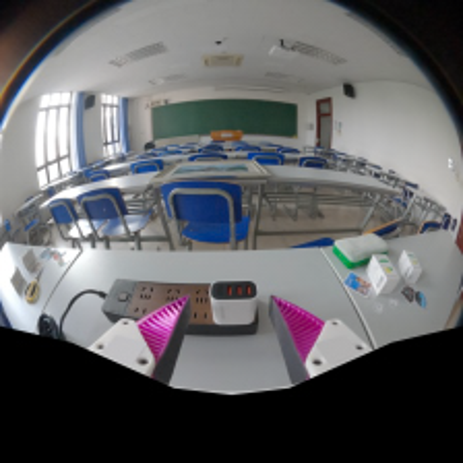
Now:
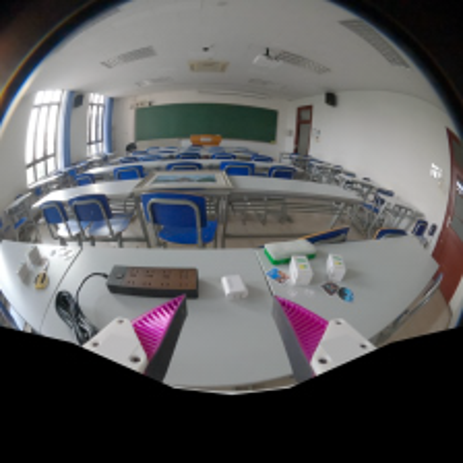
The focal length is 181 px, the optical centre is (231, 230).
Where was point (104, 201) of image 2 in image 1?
[117, 196]
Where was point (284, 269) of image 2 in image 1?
[361, 274]
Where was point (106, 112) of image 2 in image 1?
[121, 112]
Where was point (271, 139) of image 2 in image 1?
[292, 133]
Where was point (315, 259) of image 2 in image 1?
[386, 258]
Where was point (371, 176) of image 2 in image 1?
[395, 169]
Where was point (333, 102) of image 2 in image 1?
[352, 93]
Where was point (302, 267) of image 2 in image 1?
[388, 270]
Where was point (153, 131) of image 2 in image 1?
[172, 129]
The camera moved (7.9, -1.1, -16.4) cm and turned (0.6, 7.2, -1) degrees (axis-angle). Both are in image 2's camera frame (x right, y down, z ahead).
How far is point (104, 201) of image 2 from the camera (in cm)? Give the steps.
In image 1: (117, 196)
Lens distortion: too large to triangulate
Depth ≈ 91.2 cm
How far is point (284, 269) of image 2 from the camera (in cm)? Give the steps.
In image 1: (361, 274)
Lens distortion: too large to triangulate
Depth ≈ 48.1 cm
